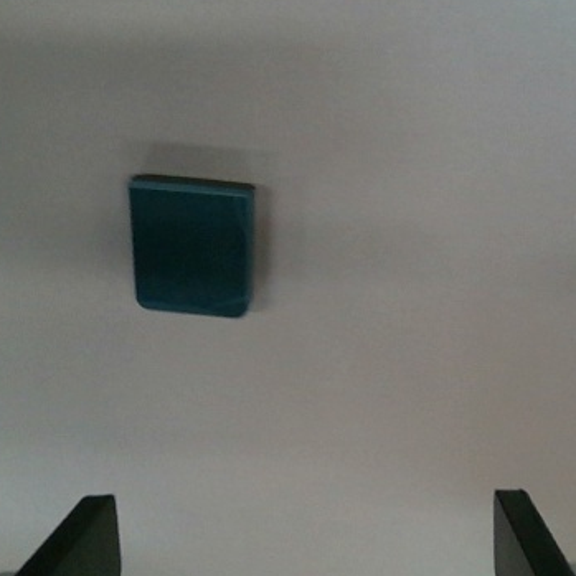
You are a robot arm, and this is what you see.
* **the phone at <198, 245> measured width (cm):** 7.2
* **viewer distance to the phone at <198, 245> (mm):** 372
